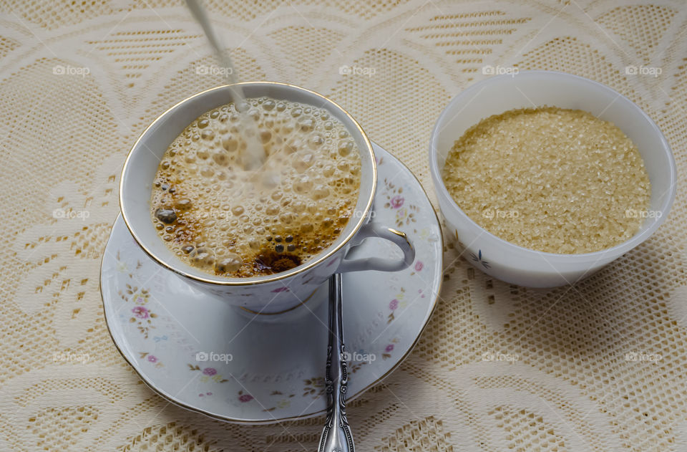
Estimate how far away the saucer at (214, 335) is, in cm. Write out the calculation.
Endpoints: (110, 338), (441, 247)
Actual size ≈ 12.9 cm
Size in pixels = √((441 - 110)² + (338 - 247)²) = 343 px
Focal length ≈ 1050 px
Depth = focal length · actual size / size in pixels = 1050 · 12.9 / 343 = 39.5 cm
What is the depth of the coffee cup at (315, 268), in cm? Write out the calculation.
Endpoints: (132, 236), (372, 146)
Actual size ≈ 9.1 cm
Size in pixels = √((372 - 132)² + (236 - 146)²) = 256 px
Depth = focal length · actual size / size in pixels = 1050 · 9.1 / 256 = 37.3 cm
